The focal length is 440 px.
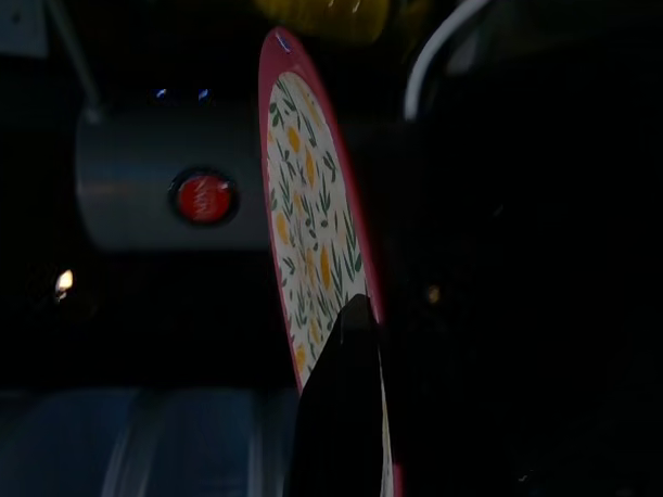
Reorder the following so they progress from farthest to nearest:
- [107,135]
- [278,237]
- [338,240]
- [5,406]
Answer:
[5,406] → [107,135] → [278,237] → [338,240]

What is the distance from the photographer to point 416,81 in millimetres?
340

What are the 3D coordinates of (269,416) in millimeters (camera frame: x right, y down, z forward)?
(-54, 146, 388)

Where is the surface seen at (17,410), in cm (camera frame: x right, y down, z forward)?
(-26.2, 13.5, 37.6)

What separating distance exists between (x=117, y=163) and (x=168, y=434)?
0.22m

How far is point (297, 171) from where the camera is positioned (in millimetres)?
188

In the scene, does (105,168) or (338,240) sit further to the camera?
(105,168)

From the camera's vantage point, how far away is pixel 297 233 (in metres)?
0.20

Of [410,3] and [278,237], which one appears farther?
[410,3]

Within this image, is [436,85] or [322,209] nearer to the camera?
[322,209]

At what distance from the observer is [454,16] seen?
1.014 feet

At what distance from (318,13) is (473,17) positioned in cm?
12.5

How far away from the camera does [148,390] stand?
0.41 metres

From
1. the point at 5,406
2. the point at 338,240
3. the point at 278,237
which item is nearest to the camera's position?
the point at 338,240

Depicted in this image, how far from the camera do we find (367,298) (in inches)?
3.76

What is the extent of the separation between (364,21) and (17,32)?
29.9 centimetres

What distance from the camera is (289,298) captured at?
23.6cm

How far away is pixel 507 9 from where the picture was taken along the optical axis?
285 millimetres

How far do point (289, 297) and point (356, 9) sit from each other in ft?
0.84

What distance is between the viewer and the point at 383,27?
1.192ft

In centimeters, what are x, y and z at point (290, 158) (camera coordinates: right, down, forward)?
(-1.8, -3.9, 19.4)

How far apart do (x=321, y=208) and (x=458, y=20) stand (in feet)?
0.74

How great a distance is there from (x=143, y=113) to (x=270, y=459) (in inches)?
10.93
